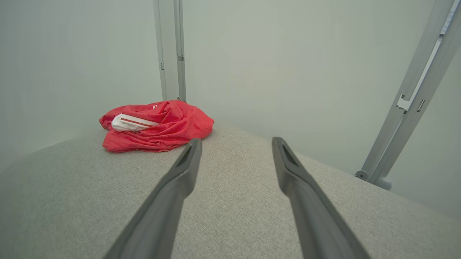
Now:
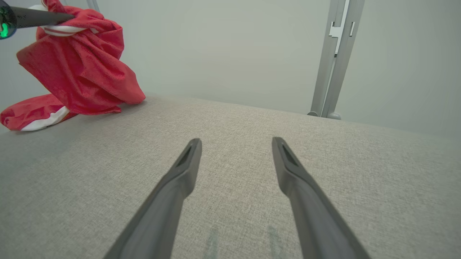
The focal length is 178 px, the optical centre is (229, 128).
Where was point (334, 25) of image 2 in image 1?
[403, 98]
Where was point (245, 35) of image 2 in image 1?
[310, 86]
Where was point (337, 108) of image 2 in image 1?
[390, 174]
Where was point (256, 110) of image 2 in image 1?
[319, 166]
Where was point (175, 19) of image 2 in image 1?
[247, 58]
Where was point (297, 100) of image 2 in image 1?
[349, 156]
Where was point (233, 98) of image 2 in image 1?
[283, 136]
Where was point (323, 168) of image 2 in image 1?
[391, 249]
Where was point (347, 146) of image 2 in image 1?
[411, 230]
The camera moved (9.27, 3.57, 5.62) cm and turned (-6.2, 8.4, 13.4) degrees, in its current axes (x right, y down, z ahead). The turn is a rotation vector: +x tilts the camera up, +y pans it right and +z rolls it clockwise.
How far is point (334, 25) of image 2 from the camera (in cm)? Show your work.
In image 1: (403, 98)
Lens distortion: too large to triangulate
Depth by eye ≈ 46.6 cm
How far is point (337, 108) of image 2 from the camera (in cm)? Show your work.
In image 1: (390, 174)
Lens distortion: too large to triangulate
Depth by eye ≈ 57.0 cm
